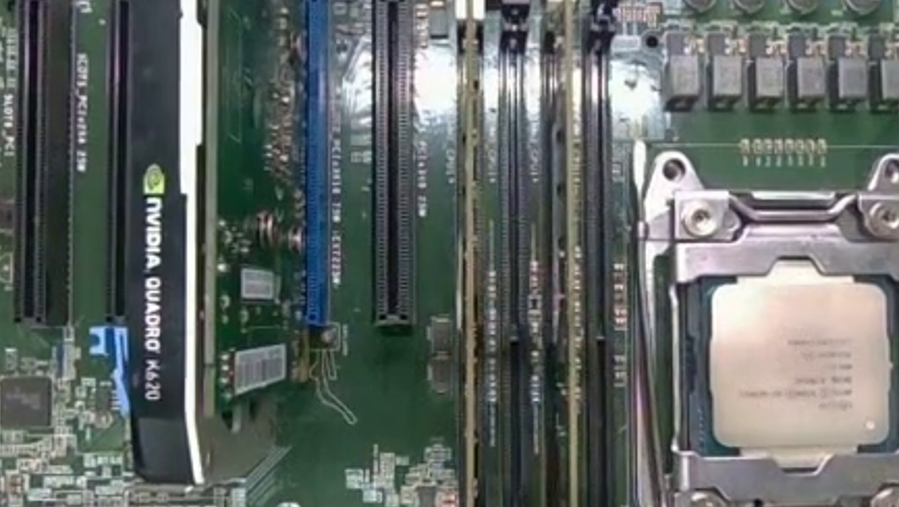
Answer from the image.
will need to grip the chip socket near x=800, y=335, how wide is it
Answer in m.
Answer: 0.044 metres
